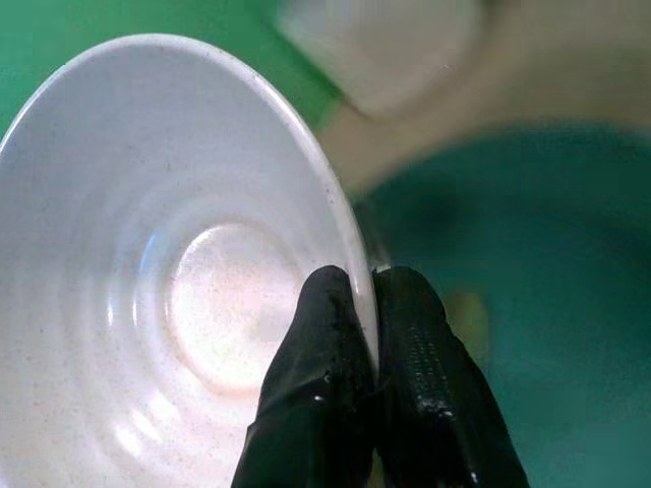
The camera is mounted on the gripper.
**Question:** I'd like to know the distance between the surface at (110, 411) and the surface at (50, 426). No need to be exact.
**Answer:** about 2 cm

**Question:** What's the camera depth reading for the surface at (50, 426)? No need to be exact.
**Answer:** about 15 cm

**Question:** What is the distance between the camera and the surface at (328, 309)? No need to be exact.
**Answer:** about 7 cm

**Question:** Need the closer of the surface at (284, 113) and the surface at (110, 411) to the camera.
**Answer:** the surface at (284, 113)

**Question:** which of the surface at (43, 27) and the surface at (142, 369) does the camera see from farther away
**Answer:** the surface at (43, 27)

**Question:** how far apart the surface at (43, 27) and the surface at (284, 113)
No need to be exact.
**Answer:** about 27 cm

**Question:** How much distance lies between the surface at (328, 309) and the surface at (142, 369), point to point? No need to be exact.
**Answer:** about 11 cm

